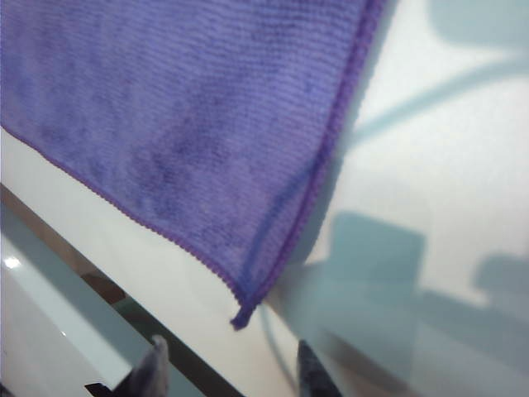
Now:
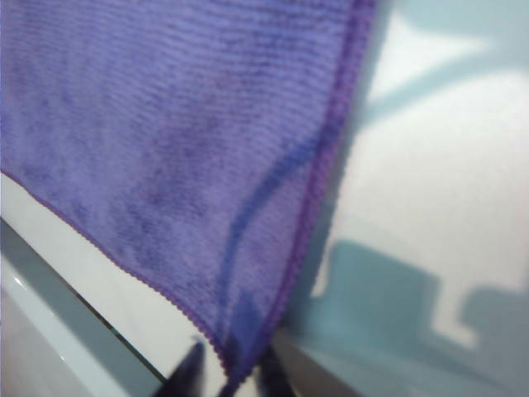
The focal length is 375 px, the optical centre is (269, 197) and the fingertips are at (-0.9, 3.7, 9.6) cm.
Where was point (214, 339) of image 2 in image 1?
[228, 277]
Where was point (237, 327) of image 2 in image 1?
[251, 262]
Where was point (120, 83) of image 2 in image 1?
[157, 39]
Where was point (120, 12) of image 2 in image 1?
out of view
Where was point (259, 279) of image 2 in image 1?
[275, 216]
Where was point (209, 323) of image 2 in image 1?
[222, 264]
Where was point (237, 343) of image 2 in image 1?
[251, 276]
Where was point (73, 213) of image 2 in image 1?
[89, 172]
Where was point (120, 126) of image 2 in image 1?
[154, 78]
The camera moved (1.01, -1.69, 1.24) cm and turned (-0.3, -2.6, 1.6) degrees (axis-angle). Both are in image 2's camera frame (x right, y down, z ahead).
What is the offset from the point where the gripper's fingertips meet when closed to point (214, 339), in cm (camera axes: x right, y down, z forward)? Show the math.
Match in image 1: (228, 277)
Lens distortion: small
Without the rotation = (228, 277) rotated by (0.3, 2.6, -1.6) degrees = (247, 276)
Shift in y = 276 - 339 = -63 px
Pixels from centre = 276 - 197 = 79 px
Depth = (focal length * move down - pixels from centre * move ahead) / shift = (375 * (-1.69) - 79 * 1.24) / (-63) = (-633.75 - 97.96) / (-63) = -731.71 / (-63) = 11.6 cm
Right of the camera = (x - centre x) * depth / focal length = (214 - 269) * 11.6 / 375 = -1.7 cm
Down from the camera = (y - centre y) * depth / focal length = (339 - 197) * 11.6 / 375 = 4.4 cm
From the fingertips = (right, down, depth) - fingertips = (-1.7, 4.4, 11.6) - (-0.9, 3.7, 9.6) = (-0.8, 0.7, 2.0) cm
Between the fingers? maybe
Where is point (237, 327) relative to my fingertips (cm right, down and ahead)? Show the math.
Match in image 1: (251, 262)
Lens distortion: small
Without the rotation = (251, 262) rotated by (0.3, 2.6, -1.6) degrees = (270, 260)
Shift in y = 260 - 327 = -67 px
Pixels from centre = 260 - 197 = 63 px
Depth = (focal length * move down - pixels from centre * move ahead) / shift = (375 * (-1.69) - 63 * 1.24) / (-67) = (-633.75 - 78.12) / (-67) = -711.87 / (-67) = 10.6 cm
Right of the camera = (x - centre x) * depth / focal length = (237 - 269) * 10.6 / 375 = -0.9 cm
Down from the camera = (y - centre y) * depth / focal length = (327 - 197) * 10.6 / 375 = 3.7 cm
From the fingertips = (right, down, depth) - fingertips = (-0.9, 3.7, 10.6) - (-0.9, 3.7, 9.6) = (0.0, 0.0, 1.0) cm
Between the fingers? maybe
